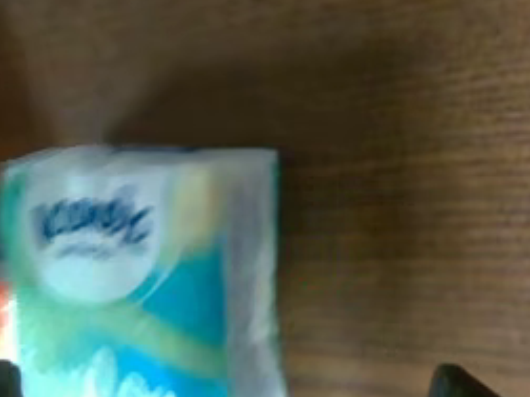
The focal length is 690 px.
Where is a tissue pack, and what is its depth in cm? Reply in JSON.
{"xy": [154, 330], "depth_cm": 11.3}
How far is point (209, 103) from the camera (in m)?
0.143
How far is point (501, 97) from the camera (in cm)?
11.7
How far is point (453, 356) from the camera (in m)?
0.125
